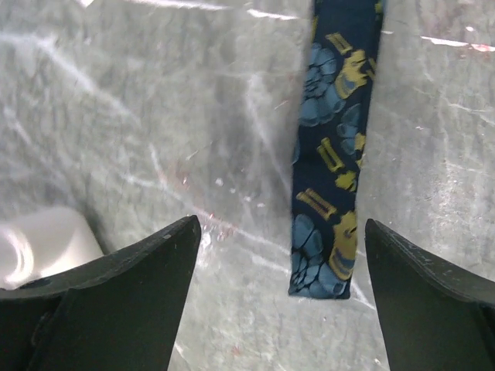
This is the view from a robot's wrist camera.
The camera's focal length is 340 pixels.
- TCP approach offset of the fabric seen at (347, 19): 99 mm
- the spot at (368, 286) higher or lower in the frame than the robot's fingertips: Lower
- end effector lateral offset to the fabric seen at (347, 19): Right 33 mm
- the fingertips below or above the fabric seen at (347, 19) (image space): Below
